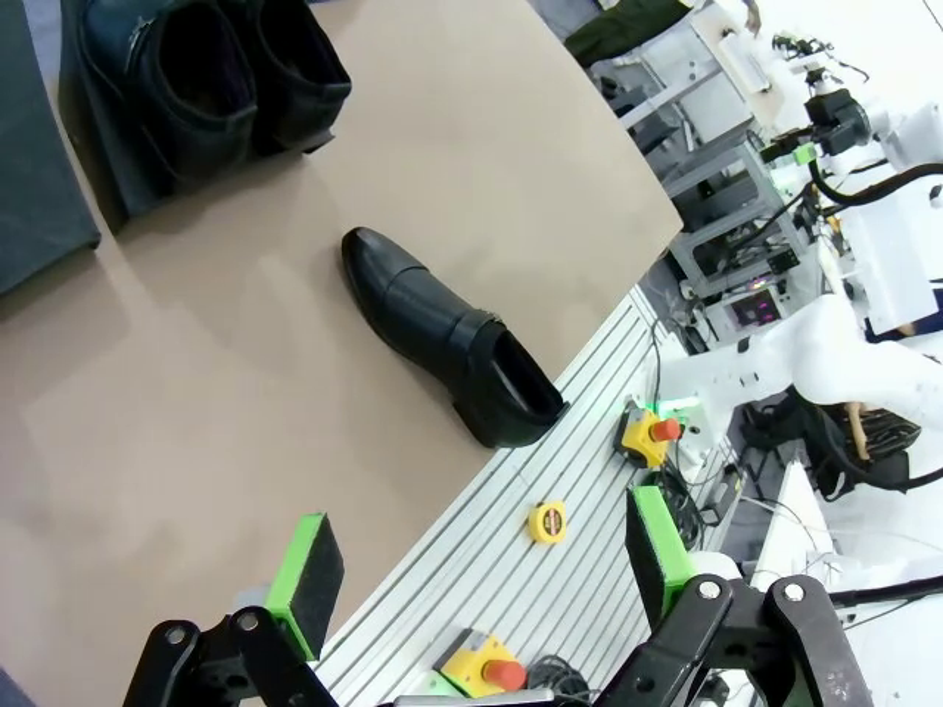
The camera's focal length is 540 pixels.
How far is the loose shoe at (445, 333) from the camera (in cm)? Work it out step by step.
Physical span ≈ 27.0 cm
Edge pixels: (348, 232), (543, 436)
Apparent span = √((543 - 348)² + (436 - 232)²) = 282 px
Depth = focal length × physical span / apparent span = 540 × 27.0 / 282 = 51.7 cm
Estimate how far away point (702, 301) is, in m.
2.816
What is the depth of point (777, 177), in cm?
223.9
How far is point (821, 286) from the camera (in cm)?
235.9
